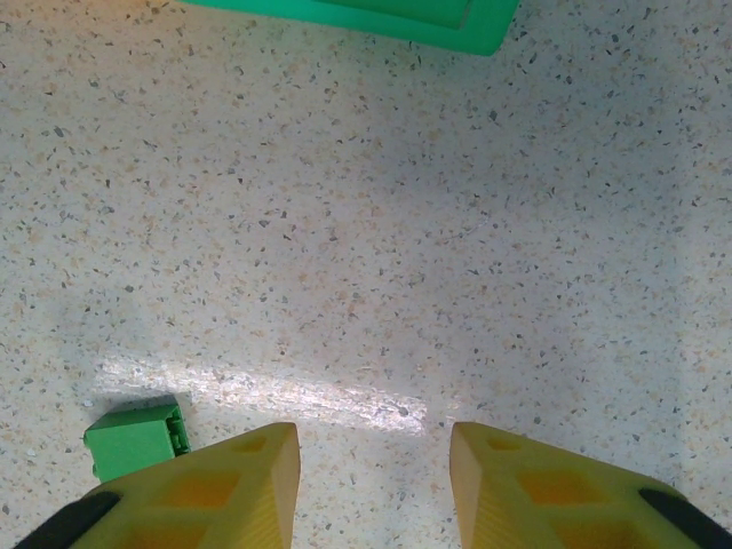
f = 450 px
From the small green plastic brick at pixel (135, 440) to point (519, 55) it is 9 in.
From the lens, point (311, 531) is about 9 in away.
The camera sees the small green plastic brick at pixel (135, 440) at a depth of 8 in.
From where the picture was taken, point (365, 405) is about 9 in away.
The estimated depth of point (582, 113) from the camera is 8 in.
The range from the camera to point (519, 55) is 7 in.
